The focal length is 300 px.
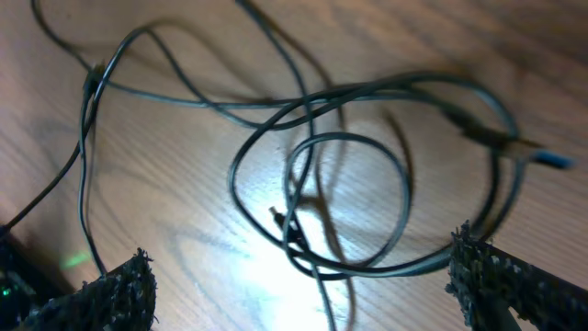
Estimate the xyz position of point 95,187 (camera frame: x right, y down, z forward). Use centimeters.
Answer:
(-20.2, 2.4, 30.4)

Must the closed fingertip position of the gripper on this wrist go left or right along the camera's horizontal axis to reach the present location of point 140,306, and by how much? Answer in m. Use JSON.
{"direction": "left", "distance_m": 0.046}

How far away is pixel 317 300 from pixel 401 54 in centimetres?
18.6

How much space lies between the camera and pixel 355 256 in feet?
0.704

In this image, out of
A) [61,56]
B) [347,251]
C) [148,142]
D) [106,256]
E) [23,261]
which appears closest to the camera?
[347,251]

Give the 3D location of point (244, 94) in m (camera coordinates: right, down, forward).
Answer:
(-0.035, -0.053, 0.225)

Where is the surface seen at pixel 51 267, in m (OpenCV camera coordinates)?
(-0.288, 0.124, 0.355)

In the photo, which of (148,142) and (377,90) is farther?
(148,142)

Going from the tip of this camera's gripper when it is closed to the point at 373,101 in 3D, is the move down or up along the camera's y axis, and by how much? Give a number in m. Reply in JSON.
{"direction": "up", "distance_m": 0.075}

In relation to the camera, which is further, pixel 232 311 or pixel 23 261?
pixel 23 261

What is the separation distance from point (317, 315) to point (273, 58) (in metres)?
0.199

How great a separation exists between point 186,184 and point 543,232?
0.254 m

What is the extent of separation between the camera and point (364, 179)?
8.00 inches

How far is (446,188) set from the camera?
186 millimetres

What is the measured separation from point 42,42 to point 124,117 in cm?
12.6

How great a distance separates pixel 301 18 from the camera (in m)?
0.201

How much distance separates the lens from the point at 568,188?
0.535 ft

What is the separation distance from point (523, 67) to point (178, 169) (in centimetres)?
25.3

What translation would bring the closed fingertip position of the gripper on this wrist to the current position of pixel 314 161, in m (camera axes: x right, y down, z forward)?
(0.017, -0.037, 0.119)

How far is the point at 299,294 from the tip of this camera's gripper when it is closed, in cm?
15.8

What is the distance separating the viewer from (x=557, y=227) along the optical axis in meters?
0.168

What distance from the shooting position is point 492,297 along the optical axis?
6.9 centimetres

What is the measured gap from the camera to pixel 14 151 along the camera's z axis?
34.4cm

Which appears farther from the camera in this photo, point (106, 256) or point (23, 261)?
point (23, 261)

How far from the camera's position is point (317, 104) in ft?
0.677

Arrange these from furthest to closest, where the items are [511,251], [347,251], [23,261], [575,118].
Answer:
[23,261], [347,251], [511,251], [575,118]

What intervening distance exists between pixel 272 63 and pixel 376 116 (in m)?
0.082
